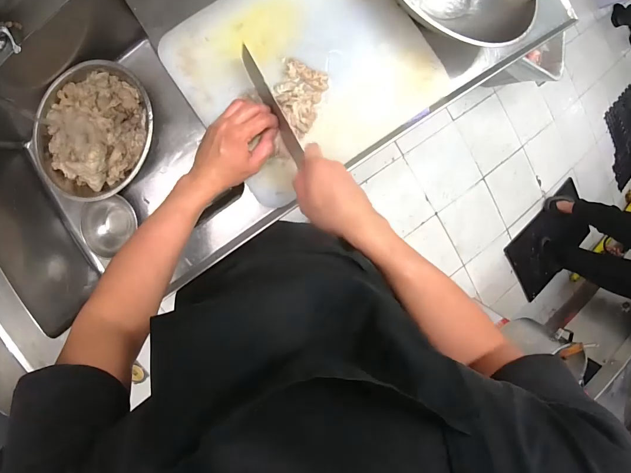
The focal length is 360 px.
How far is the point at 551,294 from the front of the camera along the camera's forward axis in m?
1.79

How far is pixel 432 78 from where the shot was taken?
556 millimetres

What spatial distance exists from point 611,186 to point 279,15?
88.62 inches

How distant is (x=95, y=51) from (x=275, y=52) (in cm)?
55.5

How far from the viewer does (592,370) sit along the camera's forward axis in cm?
101.8

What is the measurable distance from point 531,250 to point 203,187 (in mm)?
1807

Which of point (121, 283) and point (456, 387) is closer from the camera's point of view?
point (456, 387)

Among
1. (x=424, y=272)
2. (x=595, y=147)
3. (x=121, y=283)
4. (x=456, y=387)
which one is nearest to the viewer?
(x=456, y=387)

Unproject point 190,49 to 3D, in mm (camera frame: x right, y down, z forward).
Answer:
(-195, -291, 487)

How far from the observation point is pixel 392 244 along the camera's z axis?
416mm

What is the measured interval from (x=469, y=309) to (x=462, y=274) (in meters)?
1.35

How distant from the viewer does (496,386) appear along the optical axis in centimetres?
22.2

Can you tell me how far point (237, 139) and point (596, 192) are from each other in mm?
2115

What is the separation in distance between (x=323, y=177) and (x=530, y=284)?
176.3 centimetres

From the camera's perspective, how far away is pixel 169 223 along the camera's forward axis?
42.8 cm

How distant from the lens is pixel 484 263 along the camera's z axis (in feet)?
5.37

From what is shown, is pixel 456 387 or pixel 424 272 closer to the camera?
pixel 456 387

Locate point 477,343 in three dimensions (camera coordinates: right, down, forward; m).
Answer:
(0.182, 0.121, 0.365)

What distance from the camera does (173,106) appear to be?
2.764ft

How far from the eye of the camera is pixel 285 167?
54.8cm

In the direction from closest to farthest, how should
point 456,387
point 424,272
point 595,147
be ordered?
point 456,387
point 424,272
point 595,147

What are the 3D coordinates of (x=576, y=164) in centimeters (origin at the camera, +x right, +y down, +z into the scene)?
(147.5, -38.4, 162.4)
